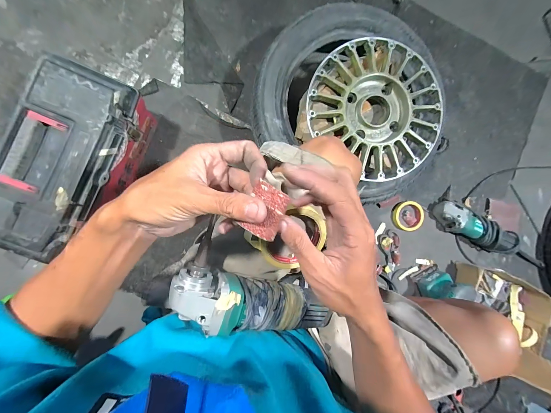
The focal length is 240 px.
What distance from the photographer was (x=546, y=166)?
820mm

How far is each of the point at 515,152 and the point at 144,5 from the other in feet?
4.243

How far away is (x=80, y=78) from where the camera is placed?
0.484m

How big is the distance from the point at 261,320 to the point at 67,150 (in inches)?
20.14

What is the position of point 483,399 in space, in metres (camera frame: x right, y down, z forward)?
(0.708, 0.654, 0.804)

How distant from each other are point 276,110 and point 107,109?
1.185 ft

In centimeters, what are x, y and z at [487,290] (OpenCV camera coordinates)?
(68.6, 27.3, 76.7)

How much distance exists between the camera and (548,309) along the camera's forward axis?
28.96 inches

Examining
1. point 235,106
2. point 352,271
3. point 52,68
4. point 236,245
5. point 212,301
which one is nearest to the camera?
point 352,271

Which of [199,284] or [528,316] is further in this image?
[528,316]

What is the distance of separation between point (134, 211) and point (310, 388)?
26.8 cm

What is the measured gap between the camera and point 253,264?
34.9cm

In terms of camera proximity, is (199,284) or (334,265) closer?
(334,265)

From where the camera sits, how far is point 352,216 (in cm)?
19.4

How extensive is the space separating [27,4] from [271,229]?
992 millimetres

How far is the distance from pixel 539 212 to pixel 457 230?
363mm

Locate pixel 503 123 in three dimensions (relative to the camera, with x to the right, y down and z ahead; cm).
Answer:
(79.4, -28.9, 82.5)

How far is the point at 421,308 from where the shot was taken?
1.310 ft

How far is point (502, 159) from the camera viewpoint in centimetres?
82.0

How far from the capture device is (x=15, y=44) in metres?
0.659

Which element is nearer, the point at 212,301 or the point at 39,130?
the point at 212,301

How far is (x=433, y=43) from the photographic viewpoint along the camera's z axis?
2.654 ft

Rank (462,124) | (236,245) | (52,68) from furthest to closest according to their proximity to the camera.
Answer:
(462,124) > (52,68) > (236,245)
